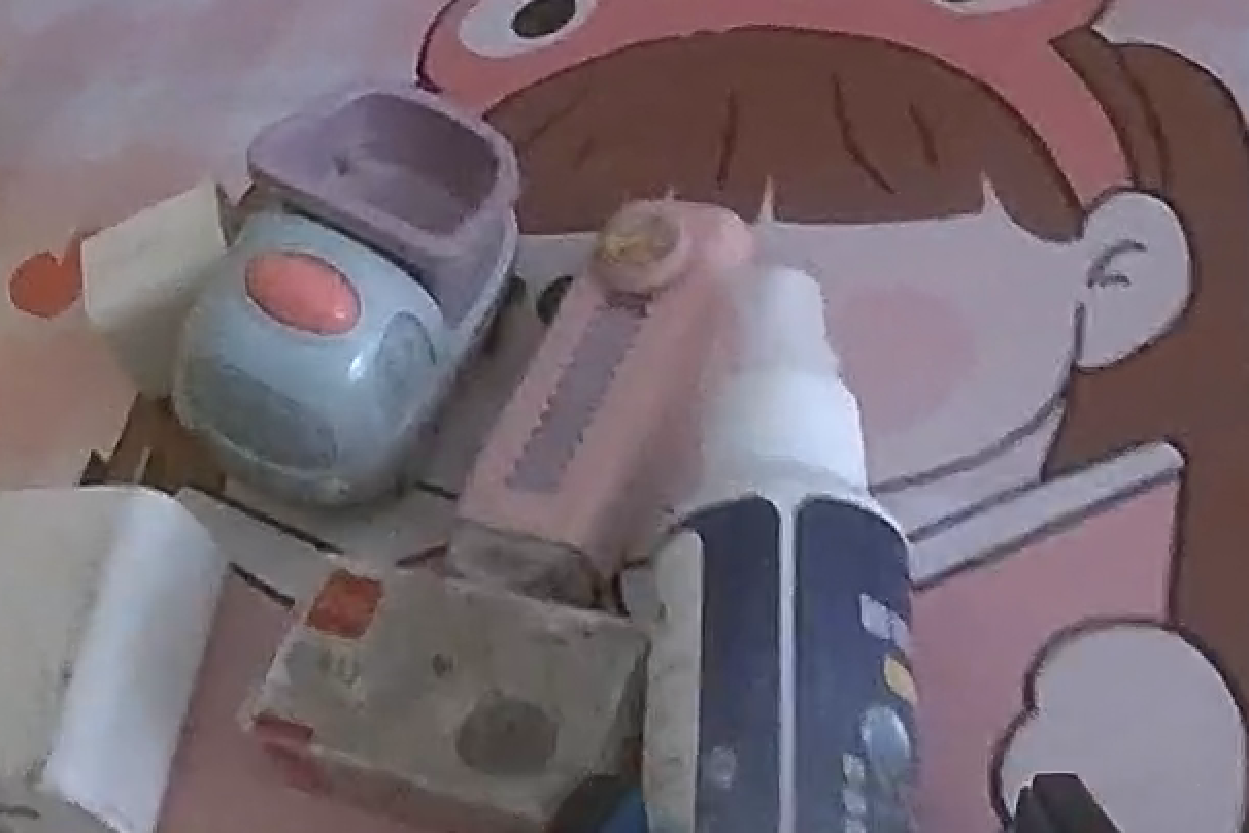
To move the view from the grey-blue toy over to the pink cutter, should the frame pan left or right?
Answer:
right
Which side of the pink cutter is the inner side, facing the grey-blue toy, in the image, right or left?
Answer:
left
